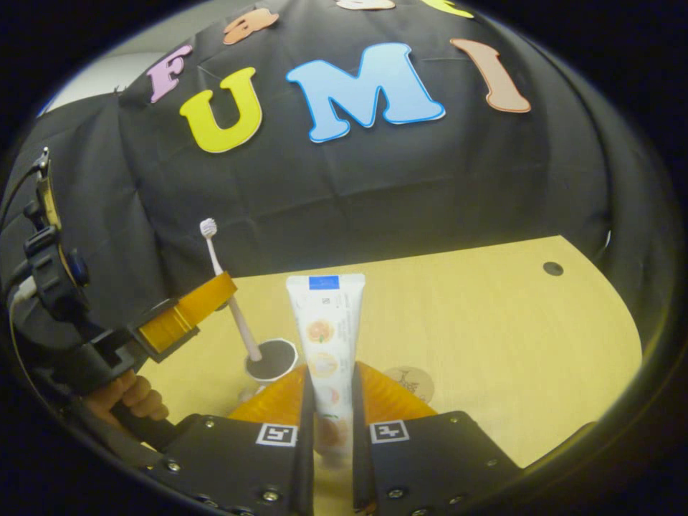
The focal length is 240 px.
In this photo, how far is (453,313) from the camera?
0.360 meters

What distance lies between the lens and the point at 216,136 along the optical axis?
1.784 ft

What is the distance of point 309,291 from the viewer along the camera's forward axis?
10.7 centimetres

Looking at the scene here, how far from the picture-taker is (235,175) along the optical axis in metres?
0.610

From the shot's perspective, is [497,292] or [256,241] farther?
[256,241]

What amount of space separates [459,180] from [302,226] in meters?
0.461

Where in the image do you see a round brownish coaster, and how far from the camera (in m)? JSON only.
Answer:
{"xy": [413, 383], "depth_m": 0.259}

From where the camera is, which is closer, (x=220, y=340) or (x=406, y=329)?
(x=406, y=329)

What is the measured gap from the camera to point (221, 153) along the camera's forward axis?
0.575 metres

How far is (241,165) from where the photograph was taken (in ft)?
1.947

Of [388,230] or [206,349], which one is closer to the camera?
[206,349]

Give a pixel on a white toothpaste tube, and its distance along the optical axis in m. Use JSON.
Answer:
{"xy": [326, 330], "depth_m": 0.109}

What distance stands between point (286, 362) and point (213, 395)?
0.709 feet

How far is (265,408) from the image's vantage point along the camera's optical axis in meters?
0.079

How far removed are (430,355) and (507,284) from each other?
234 mm

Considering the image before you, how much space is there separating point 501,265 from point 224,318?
0.684 meters

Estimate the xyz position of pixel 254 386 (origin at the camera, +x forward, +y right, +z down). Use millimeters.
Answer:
(312, -149, 247)

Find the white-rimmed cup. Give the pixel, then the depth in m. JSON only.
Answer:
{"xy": [272, 360], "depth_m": 0.248}

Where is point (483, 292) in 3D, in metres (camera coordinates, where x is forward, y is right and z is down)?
(0.378, 0.267, 0.072)

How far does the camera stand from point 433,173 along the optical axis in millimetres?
503

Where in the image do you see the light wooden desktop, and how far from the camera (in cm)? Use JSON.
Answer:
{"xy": [479, 337], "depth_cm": 29.4}
